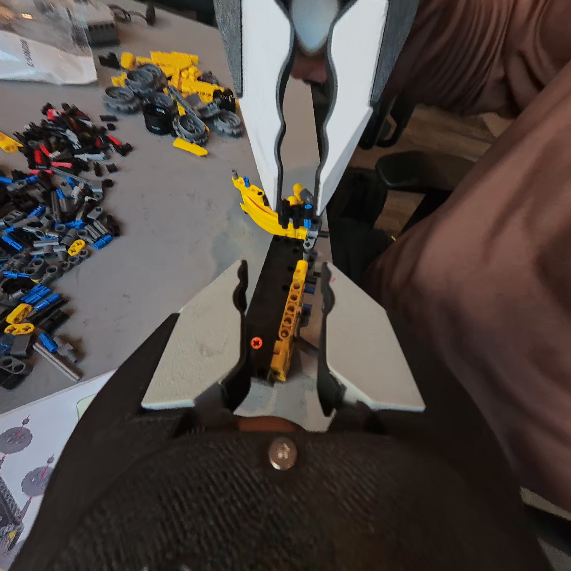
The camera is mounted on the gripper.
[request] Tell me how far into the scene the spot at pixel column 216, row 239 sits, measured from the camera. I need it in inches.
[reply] roughly 9.6 inches
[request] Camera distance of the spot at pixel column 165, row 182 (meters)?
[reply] roughly 0.262 meters
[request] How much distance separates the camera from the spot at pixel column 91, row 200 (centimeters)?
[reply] roughly 22.1 centimeters
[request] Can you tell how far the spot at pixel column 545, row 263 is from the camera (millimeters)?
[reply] roughly 190 millimeters
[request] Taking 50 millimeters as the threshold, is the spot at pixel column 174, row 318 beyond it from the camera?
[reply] yes
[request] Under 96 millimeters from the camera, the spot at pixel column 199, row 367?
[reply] yes
